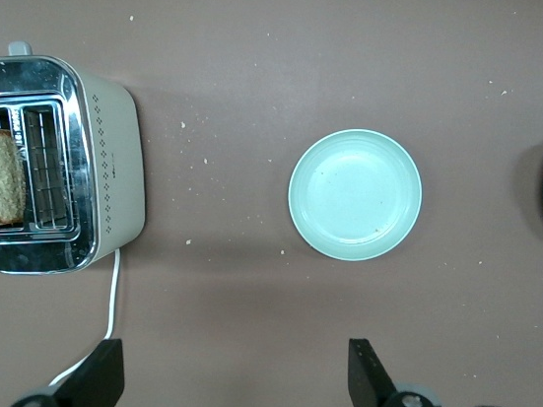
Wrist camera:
- Is the toaster's pixel x-coordinate greater than half the image width?
- No.
- To slide the toaster to the horizontal centre of the photo, which way should it move, right or left?
- Right.
